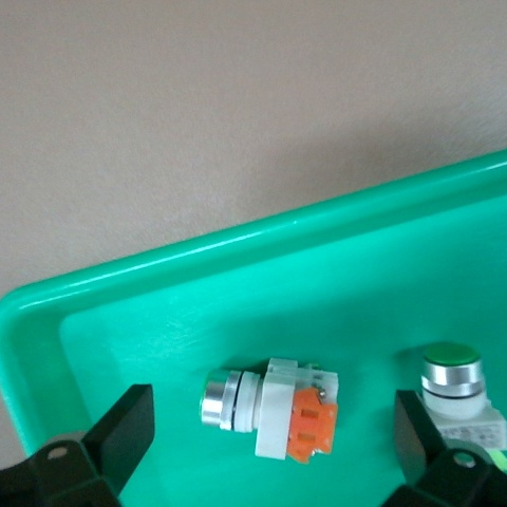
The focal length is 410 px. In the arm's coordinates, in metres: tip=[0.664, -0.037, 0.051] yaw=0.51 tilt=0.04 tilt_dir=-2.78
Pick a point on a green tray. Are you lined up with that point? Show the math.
Green tray: pixel (500, 252)
Going straight down, the gripper lands at: (279, 391)
Offset right in the image ≈ 0.108 m
Offset up in the image ≈ 0.060 m
Image right, in the arm's axes = (cos(yaw), sin(yaw)) = (cos(0.51), sin(0.51)) = (0.873, 0.488)
Image up, in the arm's axes = (-sin(yaw), cos(yaw)) = (-0.488, 0.873)
Move = offset right × image right + offset up × image up = 0.108 × (0.873, 0.488) + 0.060 × (-0.488, 0.873) = (0.065, 0.105) m
New position = tip + move = (0.664, -0.037) + (0.065, 0.105) = (0.729, 0.068) m
Length of the move = √(0.065² + 0.105²) = 0.123 m
Lined up (within 0.02 m)? 0.123 ≥ 0.02, so no
